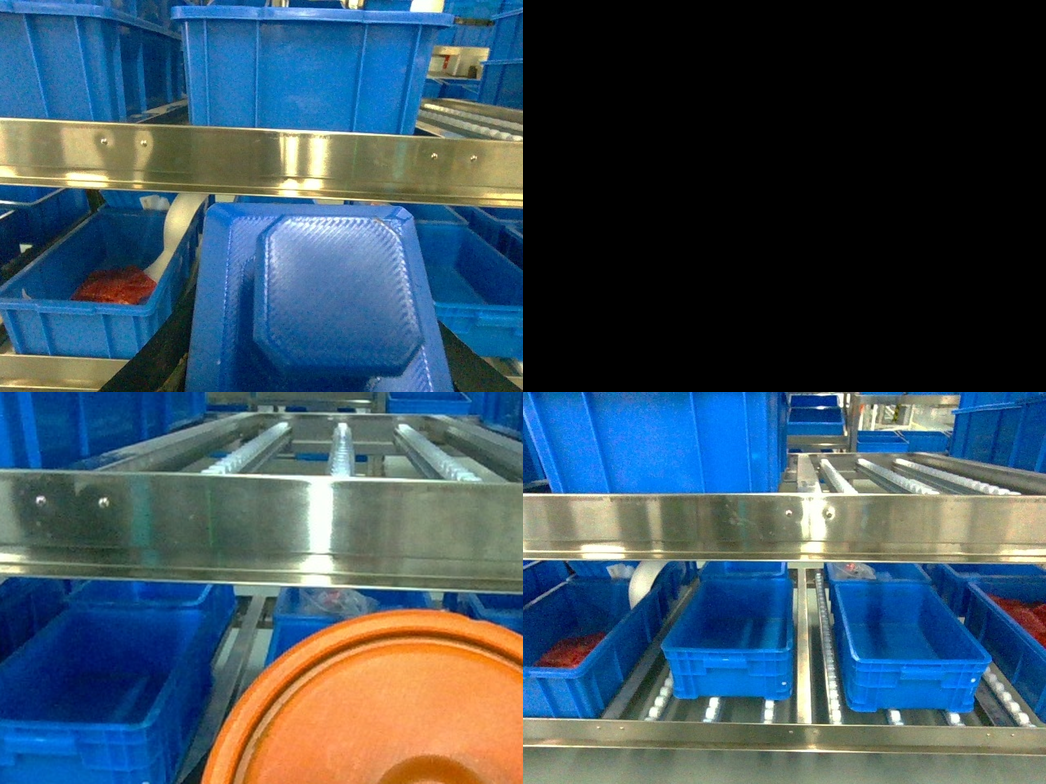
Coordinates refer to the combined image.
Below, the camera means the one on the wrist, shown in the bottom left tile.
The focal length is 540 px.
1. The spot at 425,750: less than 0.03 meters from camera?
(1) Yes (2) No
2
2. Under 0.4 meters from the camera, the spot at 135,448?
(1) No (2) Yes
1
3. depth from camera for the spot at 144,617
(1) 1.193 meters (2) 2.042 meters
1
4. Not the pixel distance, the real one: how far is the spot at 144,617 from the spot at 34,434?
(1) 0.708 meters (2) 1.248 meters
1
